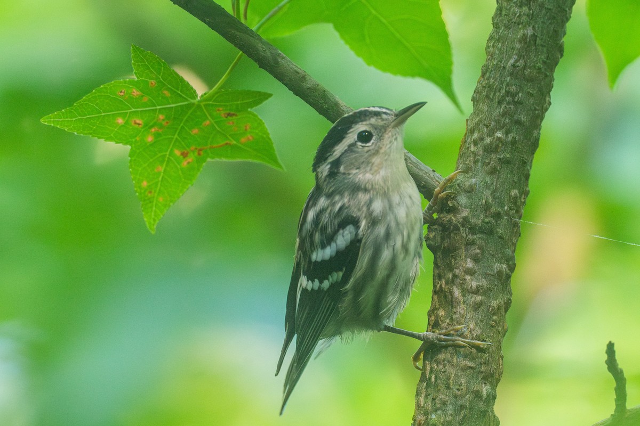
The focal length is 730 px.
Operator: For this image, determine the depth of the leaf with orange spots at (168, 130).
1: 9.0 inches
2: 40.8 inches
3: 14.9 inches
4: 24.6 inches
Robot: 1
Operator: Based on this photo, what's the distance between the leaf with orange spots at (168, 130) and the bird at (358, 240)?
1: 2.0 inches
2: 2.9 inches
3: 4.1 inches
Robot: 2
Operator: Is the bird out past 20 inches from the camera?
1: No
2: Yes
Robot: 1
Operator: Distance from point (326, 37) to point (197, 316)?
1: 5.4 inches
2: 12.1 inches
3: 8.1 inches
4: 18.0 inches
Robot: 1
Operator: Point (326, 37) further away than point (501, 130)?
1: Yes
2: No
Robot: 1
